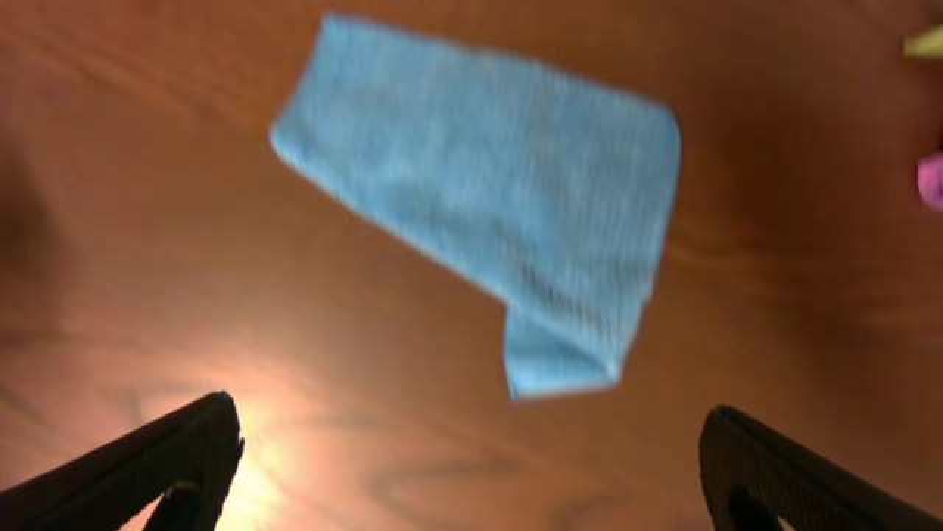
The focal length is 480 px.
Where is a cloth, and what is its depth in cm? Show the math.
Position in the image: (503, 160)
Edges: (274, 147), (655, 272)
Apparent size = √((655 - 274)² + (272 - 147)²) = 401 px
Physical size ≈ 30.2 cm
Distance from the camera = focal length × physical size / apparent size = 480 × 30.2 / 401 = 36.1 cm
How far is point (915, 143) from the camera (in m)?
0.387
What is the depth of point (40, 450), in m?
0.341
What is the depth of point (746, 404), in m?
0.365
